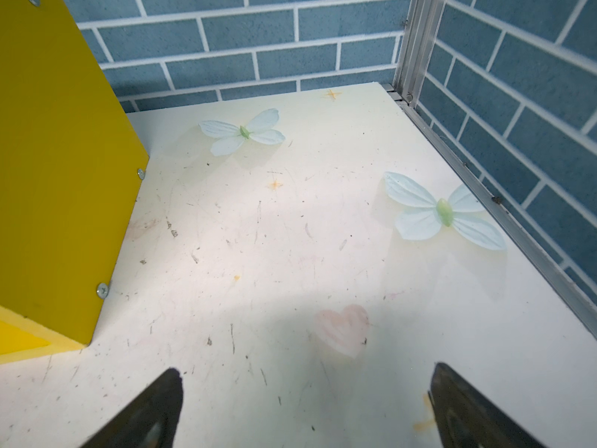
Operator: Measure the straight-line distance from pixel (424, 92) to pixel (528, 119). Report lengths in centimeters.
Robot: 18.5 centimeters.
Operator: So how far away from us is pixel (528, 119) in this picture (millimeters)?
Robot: 254 millimeters.
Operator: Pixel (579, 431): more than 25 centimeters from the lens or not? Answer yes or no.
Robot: No.
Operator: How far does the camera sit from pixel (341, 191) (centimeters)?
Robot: 25.2 centimeters.
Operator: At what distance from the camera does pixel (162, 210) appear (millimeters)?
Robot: 244 millimeters.
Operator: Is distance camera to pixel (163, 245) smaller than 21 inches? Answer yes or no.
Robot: Yes.
